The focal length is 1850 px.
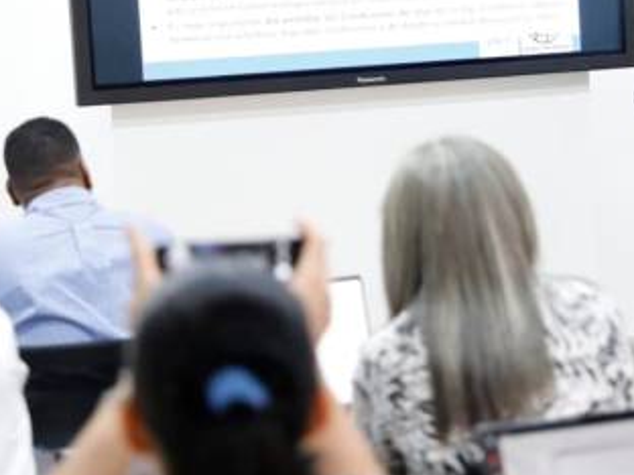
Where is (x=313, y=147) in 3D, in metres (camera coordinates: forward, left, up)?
(6.52, 0.01, 0.32)

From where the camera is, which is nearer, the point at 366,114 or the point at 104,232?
the point at 104,232

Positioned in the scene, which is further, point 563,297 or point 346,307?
point 346,307

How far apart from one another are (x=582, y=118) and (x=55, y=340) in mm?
3191

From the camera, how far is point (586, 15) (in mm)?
6560

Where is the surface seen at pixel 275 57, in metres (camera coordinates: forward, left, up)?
(6.38, 0.14, 0.62)

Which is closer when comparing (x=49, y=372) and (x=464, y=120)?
(x=49, y=372)

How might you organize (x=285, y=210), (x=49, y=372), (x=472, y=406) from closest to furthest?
(x=472, y=406)
(x=49, y=372)
(x=285, y=210)

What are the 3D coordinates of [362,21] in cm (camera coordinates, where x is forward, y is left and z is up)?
(643, -16, 75)

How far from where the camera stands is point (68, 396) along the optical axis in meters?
3.54

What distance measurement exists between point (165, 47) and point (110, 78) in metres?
0.21

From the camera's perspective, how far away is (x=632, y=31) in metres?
6.58

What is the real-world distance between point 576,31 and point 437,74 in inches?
20.8

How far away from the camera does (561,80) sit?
21.8 ft

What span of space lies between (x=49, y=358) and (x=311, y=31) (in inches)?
122

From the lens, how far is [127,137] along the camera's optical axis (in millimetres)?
6378

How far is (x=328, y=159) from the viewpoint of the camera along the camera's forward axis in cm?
654

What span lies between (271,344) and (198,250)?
0.49 metres

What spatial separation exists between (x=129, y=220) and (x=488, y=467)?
1928 mm

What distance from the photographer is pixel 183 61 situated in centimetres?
632

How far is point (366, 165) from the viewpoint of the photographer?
6583 mm

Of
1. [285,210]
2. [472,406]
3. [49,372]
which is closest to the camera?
[472,406]

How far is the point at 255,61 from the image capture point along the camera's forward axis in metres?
6.37
